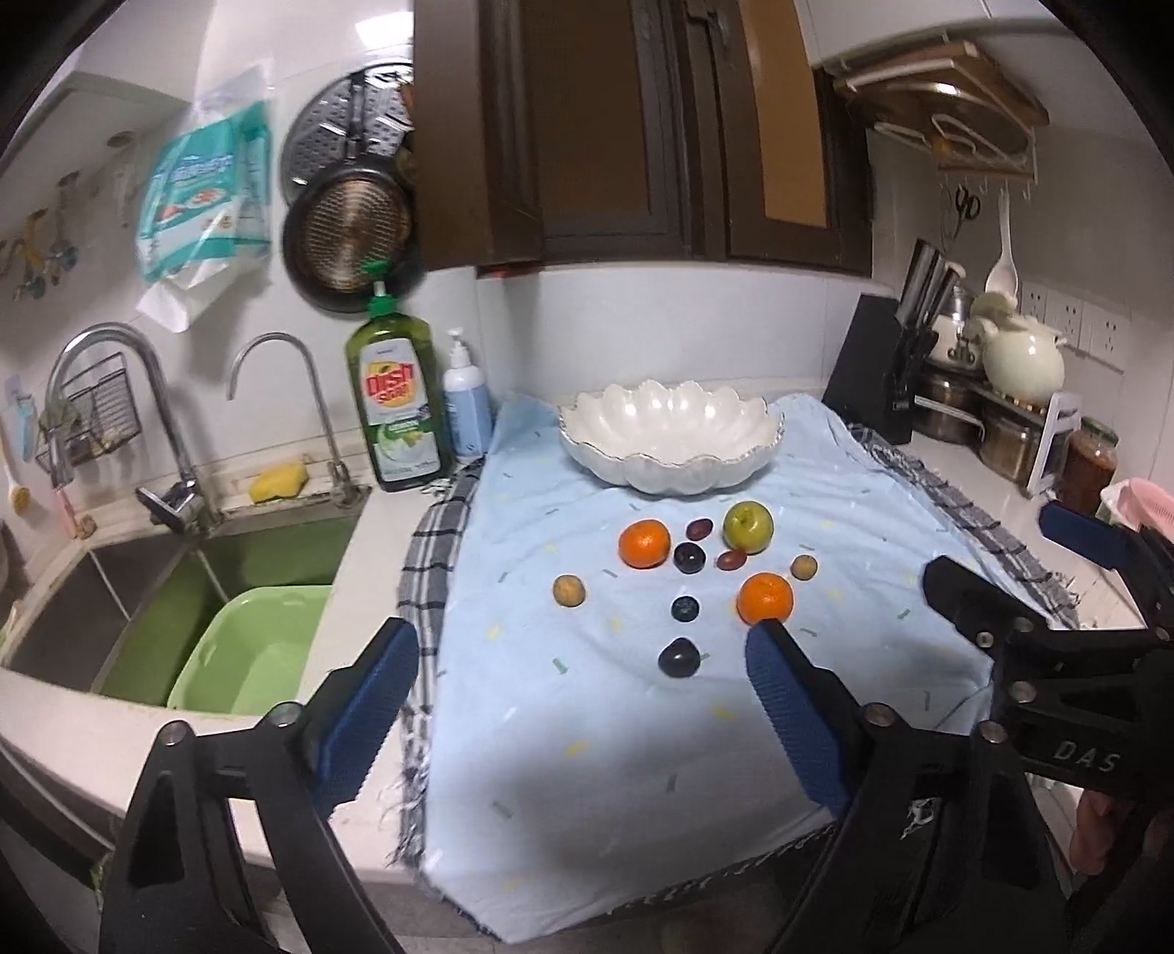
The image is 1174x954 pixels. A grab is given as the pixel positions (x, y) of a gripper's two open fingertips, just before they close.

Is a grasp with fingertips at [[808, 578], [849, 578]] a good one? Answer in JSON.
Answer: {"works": false, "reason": "slips"}

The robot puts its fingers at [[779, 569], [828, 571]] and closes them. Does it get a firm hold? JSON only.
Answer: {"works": true}

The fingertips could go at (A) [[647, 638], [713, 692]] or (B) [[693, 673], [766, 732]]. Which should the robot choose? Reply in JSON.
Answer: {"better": "A", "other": "misses"}

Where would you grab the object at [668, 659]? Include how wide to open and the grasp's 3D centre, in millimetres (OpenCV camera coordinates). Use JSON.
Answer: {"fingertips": [[658, 638], [703, 689]], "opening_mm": 55, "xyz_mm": [68, 113, 292]}

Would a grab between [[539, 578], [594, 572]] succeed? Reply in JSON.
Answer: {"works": false, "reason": "misses"}

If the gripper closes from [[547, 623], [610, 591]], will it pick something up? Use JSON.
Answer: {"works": false, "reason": "misses"}

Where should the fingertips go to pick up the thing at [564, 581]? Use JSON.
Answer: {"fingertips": [[540, 598], [597, 591]]}

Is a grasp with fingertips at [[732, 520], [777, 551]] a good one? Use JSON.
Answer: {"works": true}

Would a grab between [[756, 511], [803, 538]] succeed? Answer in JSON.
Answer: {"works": false, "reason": "misses"}

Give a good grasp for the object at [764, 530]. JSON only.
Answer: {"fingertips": [[718, 518], [770, 561]]}

